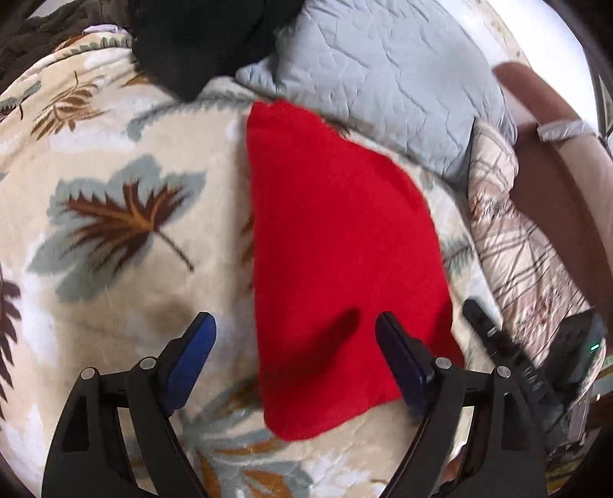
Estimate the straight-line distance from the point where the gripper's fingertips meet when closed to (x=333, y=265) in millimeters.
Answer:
36

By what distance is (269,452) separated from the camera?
0.383 feet

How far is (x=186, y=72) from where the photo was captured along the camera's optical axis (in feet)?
0.676

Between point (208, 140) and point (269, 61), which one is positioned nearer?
point (208, 140)

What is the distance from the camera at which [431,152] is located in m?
0.365

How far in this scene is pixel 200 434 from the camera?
0.353ft

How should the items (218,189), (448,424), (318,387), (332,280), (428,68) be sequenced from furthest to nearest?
1. (428,68)
2. (218,189)
3. (332,280)
4. (318,387)
5. (448,424)

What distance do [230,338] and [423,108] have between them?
428 millimetres

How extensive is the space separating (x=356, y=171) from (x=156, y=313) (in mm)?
185

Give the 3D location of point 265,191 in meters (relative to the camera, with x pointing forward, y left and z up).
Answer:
(0.164, 0.021, 0.042)

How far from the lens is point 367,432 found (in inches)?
5.82

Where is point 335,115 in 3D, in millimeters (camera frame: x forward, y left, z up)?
(303, -59, 199)

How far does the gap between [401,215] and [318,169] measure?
79 millimetres

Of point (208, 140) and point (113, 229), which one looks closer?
point (113, 229)

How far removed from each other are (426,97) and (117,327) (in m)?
0.495

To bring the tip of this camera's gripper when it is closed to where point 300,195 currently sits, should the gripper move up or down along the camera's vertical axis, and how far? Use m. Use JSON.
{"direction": "up", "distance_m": 0.072}

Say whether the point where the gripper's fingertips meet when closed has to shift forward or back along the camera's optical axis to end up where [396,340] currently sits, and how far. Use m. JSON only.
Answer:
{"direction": "back", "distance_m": 0.040}

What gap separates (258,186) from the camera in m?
0.169

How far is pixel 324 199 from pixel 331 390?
0.121 meters

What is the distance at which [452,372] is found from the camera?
61 mm

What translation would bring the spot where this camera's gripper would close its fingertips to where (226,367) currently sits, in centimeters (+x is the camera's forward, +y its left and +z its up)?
(0.6, 4.4, -4.1)

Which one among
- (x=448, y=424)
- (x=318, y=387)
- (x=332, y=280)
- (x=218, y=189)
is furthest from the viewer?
(x=218, y=189)

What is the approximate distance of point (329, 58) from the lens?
23.5 centimetres

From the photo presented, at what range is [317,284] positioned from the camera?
5.15 inches

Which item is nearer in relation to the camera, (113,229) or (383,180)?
(113,229)

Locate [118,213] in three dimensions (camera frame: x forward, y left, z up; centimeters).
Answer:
(14.6, 13.8, 2.9)

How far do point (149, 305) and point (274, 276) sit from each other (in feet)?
0.287
